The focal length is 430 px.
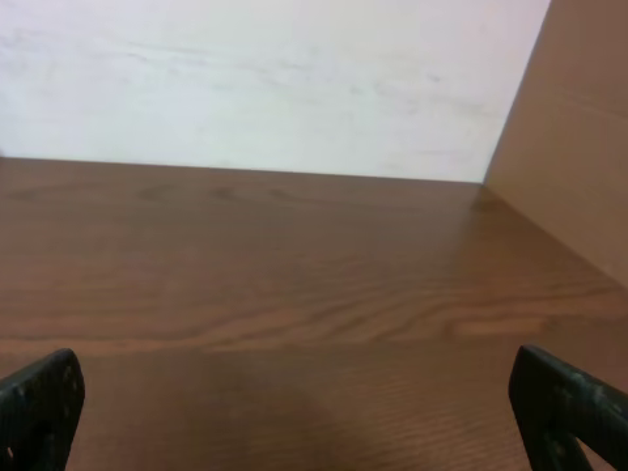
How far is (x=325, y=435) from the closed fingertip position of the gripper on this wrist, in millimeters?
194

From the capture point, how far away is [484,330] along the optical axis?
0.39 m

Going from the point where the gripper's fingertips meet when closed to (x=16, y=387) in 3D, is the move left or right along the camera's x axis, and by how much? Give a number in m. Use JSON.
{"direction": "left", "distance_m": 0.047}

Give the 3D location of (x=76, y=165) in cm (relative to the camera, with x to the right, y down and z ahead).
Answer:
(-30.2, -8.9, 51.9)

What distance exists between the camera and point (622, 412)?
2.73 inches

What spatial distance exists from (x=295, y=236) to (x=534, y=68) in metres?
0.44

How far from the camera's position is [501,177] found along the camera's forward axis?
0.69 metres

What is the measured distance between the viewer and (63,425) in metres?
0.08

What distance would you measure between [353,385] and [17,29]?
0.51 meters

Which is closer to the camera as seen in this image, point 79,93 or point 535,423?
point 535,423

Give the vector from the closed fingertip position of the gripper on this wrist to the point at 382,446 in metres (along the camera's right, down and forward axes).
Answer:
(0.048, 0.097, 0.172)

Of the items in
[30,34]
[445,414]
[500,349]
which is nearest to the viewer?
[445,414]

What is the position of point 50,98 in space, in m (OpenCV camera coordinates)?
(-0.315, -0.164, 0.485)

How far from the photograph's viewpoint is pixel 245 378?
0.29 m

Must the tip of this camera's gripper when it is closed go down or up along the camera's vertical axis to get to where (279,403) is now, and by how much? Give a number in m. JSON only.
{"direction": "down", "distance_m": 0.076}

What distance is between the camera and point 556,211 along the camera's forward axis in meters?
0.59

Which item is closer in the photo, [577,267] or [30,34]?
[30,34]

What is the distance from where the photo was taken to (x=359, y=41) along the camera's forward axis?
0.55 meters

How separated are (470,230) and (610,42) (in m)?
0.27

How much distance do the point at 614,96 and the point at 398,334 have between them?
0.41 metres

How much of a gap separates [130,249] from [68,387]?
1.084 feet

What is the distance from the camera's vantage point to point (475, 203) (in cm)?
64.4

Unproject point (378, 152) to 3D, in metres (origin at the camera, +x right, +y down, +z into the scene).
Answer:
(0.096, -0.124, 0.642)

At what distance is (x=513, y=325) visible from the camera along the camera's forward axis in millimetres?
403

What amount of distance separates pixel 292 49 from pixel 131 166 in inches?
10.12

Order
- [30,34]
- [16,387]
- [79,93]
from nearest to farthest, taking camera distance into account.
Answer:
[16,387]
[30,34]
[79,93]

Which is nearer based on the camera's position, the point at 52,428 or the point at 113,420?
the point at 52,428
